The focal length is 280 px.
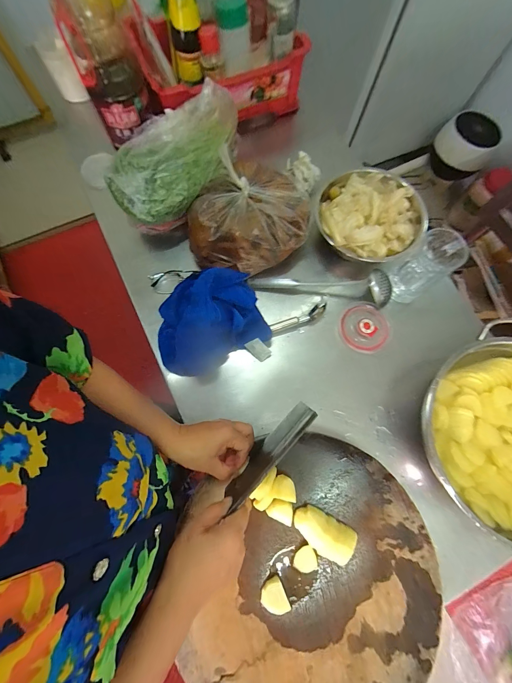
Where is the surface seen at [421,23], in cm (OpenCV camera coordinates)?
(55.3, -106.5, 94.5)

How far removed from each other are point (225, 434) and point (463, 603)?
1446 mm

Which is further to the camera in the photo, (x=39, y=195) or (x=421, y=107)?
(x=39, y=195)

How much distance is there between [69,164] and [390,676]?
203.3 cm

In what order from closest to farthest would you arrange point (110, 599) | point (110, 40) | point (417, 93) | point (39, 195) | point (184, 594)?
1. point (110, 599)
2. point (184, 594)
3. point (110, 40)
4. point (417, 93)
5. point (39, 195)

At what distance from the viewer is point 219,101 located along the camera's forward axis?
0.518 metres

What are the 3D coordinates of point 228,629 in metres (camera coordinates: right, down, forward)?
(-0.038, 0.398, 0.389)

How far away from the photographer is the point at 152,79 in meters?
0.540

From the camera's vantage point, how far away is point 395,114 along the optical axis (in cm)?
121.6

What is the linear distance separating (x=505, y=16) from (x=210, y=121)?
128.4 centimetres

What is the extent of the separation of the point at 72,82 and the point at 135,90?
0.172 metres

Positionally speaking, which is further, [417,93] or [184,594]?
[417,93]

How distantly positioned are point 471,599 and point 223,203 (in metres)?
1.651

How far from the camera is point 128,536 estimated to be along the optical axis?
0.234m

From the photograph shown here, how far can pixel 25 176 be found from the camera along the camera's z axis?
1.452m

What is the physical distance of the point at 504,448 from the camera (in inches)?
17.74

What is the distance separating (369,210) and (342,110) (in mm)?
926

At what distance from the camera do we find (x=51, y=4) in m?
0.474

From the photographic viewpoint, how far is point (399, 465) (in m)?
0.481

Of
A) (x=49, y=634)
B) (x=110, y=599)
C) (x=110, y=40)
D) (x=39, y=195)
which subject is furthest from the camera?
(x=39, y=195)

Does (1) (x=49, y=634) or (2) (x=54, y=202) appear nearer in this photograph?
(1) (x=49, y=634)

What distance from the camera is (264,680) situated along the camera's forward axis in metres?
0.374

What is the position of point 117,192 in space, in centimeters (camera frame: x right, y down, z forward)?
(-24.2, -26.1, 49.4)
